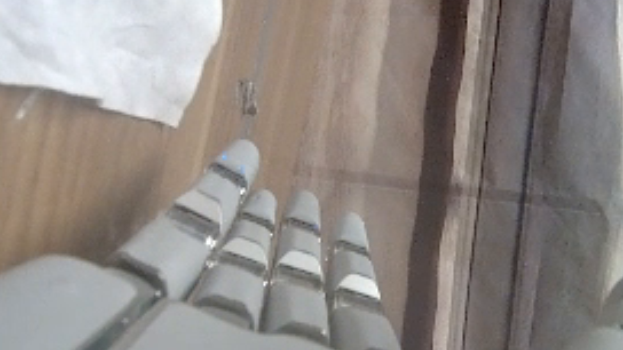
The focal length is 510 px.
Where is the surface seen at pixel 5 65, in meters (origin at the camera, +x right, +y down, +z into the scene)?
(-0.064, -0.021, 0.113)

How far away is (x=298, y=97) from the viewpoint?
51.2 centimetres

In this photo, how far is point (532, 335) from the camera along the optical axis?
21.18 inches

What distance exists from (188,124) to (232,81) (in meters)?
0.063

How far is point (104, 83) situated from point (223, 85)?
4.99 inches

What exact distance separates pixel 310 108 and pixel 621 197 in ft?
1.159

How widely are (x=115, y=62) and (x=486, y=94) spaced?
48.5cm

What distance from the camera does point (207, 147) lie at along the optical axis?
0.262 meters

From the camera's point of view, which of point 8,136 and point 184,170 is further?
point 184,170

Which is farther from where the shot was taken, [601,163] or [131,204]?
[601,163]

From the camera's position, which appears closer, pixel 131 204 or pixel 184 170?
pixel 131 204

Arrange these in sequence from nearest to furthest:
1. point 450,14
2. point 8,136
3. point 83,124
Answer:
1. point 8,136
2. point 83,124
3. point 450,14

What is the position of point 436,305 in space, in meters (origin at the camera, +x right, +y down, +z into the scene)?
(0.141, 0.137, 0.556)

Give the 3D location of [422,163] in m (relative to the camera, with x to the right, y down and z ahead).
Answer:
(0.128, -0.011, 0.576)

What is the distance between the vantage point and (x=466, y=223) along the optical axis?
560 millimetres

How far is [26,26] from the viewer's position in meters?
0.116

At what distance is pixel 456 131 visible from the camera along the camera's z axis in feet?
1.873

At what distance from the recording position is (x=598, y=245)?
525mm

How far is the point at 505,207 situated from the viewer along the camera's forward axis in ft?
1.812

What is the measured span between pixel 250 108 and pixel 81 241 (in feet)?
0.592

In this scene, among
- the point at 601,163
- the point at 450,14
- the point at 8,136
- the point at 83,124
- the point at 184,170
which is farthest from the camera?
the point at 450,14

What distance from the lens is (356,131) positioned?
0.592 m

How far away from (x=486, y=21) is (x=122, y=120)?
0.500 m
